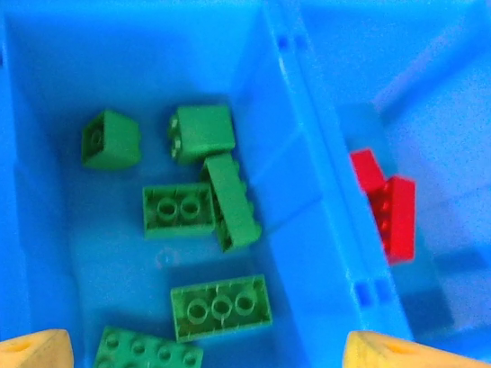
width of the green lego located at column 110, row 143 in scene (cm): 4.2
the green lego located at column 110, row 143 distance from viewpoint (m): 0.241
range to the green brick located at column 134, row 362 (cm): 21.2
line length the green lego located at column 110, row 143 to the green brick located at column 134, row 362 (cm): 14.2
